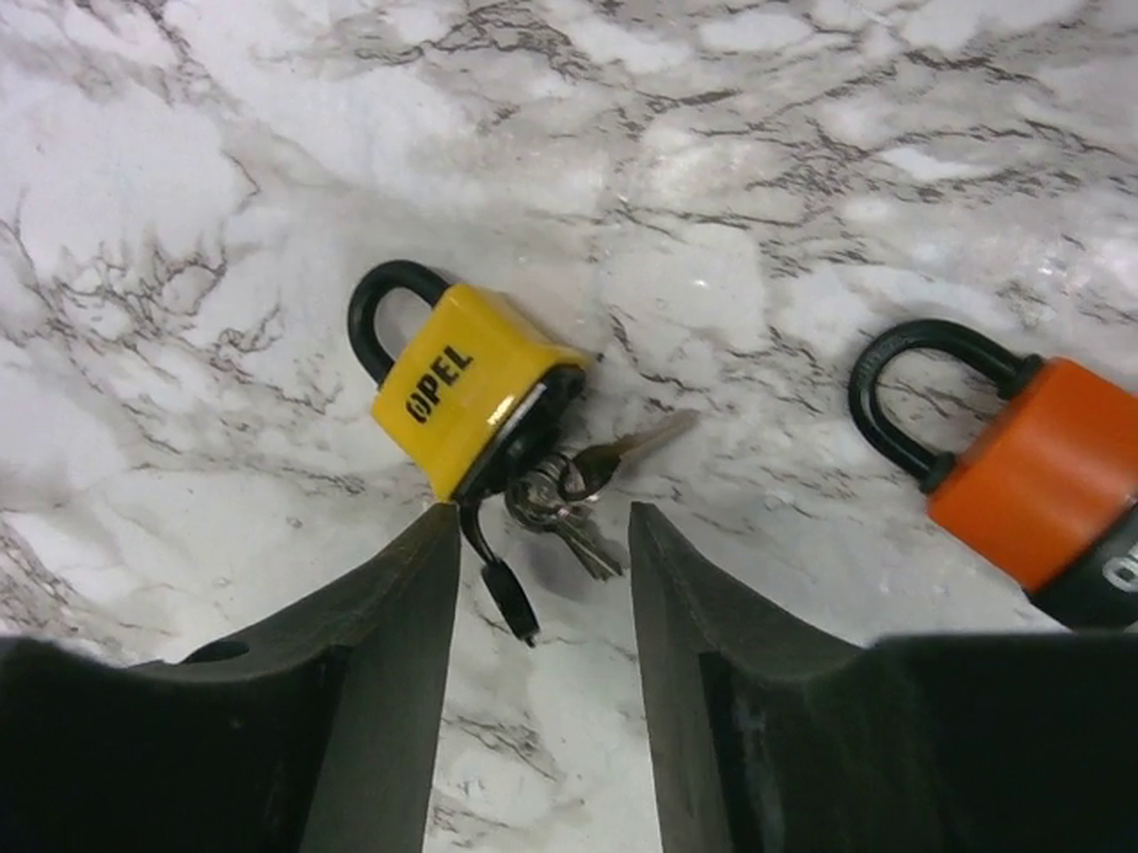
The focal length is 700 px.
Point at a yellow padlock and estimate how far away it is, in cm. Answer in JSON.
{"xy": [464, 390], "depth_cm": 16.7}
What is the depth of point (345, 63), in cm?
19.2
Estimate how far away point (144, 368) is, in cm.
23.9
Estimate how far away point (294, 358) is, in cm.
21.7
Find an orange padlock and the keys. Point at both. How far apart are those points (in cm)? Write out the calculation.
Orange padlock: pixel (1039, 471), depth ≈ 13.5 cm
Keys: pixel (566, 489), depth ≈ 19.0 cm
Offset in the image plane ≈ 9.4 cm
Depth offset = 19.0 − 13.5 = 5.5 cm
Total distance = √(offset in the image plane² + depth offset²) = √(9.4² + 5.5²) = 10.9 cm
